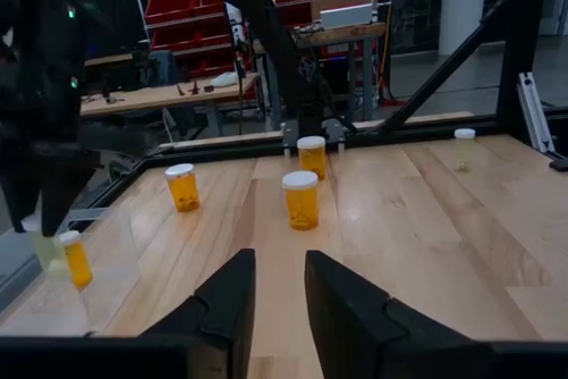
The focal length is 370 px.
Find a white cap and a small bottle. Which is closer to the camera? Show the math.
White cap: at (302, 179), depth ≈ 46.0 cm
Small bottle: at (70, 237), depth ≈ 40.4 cm
Compare the depths: 40.4 < 46.0
Closer to the camera: small bottle
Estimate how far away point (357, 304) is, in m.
0.071
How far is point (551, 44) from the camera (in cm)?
503.1
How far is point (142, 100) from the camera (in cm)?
224.2
